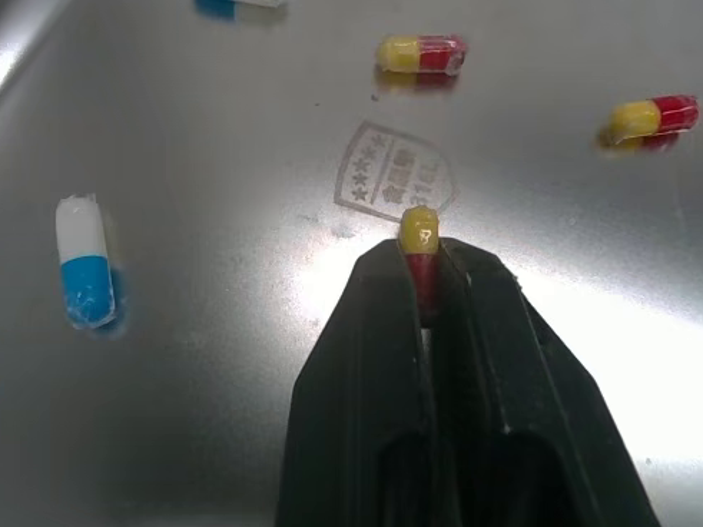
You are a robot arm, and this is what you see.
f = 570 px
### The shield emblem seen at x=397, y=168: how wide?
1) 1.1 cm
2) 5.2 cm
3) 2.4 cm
3

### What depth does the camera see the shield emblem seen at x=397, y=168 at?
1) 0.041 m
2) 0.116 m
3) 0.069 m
2

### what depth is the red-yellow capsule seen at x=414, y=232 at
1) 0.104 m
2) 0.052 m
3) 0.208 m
1

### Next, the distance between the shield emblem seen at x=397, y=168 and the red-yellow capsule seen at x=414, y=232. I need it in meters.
0.018 m.

